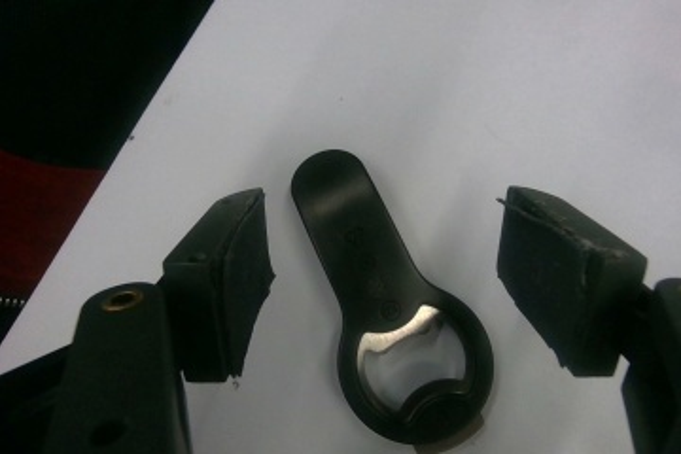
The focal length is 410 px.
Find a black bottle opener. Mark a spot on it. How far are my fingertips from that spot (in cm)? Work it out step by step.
Where the fingertips would meet: pixel (387, 250), depth: about 11.2 cm
Black bottle opener: pixel (392, 303), depth: about 12.3 cm
Ahead = object depth - fingertip depth = 12.3 - 11.2 = 1.1 cm
Right of the fingertips: about 0.2 cm
Down from the fingertips: about 1.7 cm
Total distance = sqrt(ahead^2 + right^2 + down^2) = sqrt(1.1^2 + 0.2^2 + 1.7^2) = 2.0 cm
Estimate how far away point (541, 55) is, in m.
0.151
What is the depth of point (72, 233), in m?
0.151
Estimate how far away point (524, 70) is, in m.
0.150
